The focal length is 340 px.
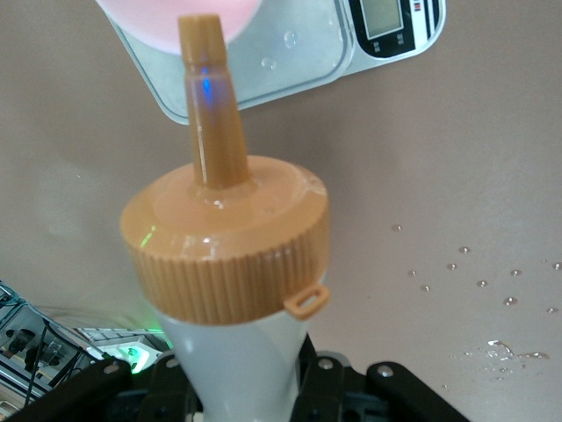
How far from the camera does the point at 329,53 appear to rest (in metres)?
0.208

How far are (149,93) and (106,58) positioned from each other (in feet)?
0.137

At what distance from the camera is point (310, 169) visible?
309 millimetres

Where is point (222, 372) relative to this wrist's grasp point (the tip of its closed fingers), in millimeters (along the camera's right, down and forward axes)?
(-5, -18, -75)

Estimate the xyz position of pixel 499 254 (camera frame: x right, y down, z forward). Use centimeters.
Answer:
(20.9, 4.1, 32.6)

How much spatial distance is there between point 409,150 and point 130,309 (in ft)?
1.637

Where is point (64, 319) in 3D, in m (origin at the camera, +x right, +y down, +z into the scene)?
(-0.413, 0.202, 0.635)

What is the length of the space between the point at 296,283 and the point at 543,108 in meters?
0.256

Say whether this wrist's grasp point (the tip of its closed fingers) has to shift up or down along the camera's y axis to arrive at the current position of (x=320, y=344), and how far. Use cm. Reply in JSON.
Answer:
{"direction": "down", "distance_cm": 13.5}

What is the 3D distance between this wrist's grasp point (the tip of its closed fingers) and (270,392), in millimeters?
67

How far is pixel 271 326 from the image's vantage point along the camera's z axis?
0.263 feet

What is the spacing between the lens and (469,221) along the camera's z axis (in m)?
0.309

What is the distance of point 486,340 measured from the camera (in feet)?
1.361

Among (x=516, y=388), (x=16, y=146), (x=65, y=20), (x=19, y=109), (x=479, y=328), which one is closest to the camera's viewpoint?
(x=65, y=20)

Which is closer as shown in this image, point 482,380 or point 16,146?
point 16,146

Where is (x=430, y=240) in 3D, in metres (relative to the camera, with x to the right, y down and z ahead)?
(0.145, 0.027, 0.332)

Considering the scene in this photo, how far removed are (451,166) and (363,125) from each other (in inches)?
3.19

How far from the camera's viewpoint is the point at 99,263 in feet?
1.588

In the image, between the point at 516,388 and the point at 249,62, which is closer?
the point at 249,62

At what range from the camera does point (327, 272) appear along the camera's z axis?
395 mm

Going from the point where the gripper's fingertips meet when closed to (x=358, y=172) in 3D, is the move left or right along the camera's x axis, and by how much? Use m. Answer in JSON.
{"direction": "right", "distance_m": 0.078}

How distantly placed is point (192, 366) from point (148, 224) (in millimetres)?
42

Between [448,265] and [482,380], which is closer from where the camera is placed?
[448,265]

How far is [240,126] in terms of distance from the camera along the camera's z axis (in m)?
0.081

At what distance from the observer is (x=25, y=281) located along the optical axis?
0.568m

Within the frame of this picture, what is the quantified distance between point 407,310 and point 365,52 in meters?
0.309

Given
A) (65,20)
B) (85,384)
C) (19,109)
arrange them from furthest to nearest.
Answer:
1. (19,109)
2. (65,20)
3. (85,384)
